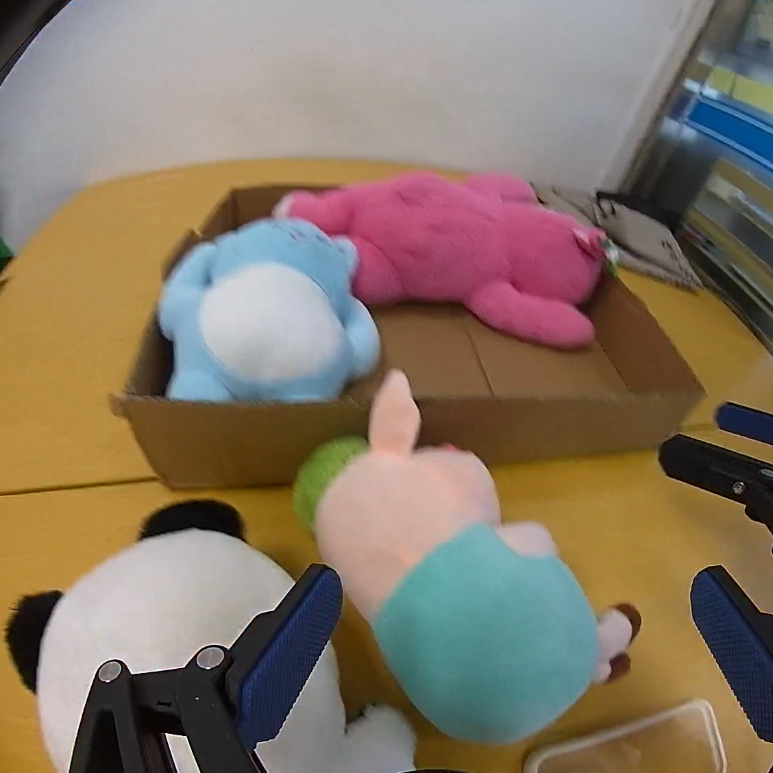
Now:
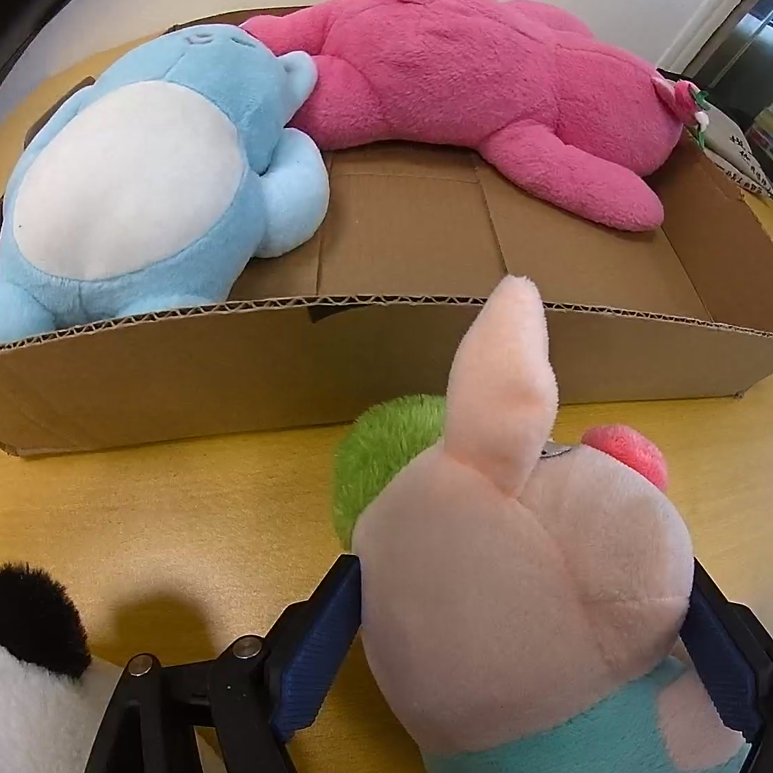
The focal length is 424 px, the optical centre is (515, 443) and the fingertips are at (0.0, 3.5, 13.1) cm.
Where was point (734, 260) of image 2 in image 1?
[644, 355]
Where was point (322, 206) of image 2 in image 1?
[377, 348]
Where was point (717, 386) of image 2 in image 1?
[634, 441]
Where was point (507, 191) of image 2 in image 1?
[485, 331]
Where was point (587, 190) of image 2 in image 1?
[537, 323]
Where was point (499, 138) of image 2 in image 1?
[477, 295]
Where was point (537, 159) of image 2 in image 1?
[502, 307]
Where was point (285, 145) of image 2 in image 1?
[353, 309]
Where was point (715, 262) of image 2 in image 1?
[633, 358]
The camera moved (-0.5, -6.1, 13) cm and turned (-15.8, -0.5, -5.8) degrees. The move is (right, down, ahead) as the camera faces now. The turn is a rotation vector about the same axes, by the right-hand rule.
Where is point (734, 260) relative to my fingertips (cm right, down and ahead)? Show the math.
Same point in image 1: (644, 355)
Lens distortion: too large to triangulate
Depth by eye ≈ 25.7 cm
Right of the camera ≈ 15.9 cm
Down from the camera ≈ -13.3 cm
Offset = (right, down, depth) − fingertips = (15.9, -13.3, 25.7) − (0.0, 3.5, 13.1) = (15.9, -16.8, 12.6) cm
Between the fingers? no
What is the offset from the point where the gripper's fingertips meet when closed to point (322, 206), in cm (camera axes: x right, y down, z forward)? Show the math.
Same point in image 1: (377, 348)
Lens distortion: too large to triangulate
Depth by eye ≈ 16.3 cm
Right of the camera ≈ -9.2 cm
Down from the camera ≈ -11.3 cm
Offset = (right, down, depth) − fingertips = (-9.2, -11.3, 16.3) − (0.0, 3.5, 13.1) = (-9.2, -14.8, 3.2) cm
Between the fingers? no
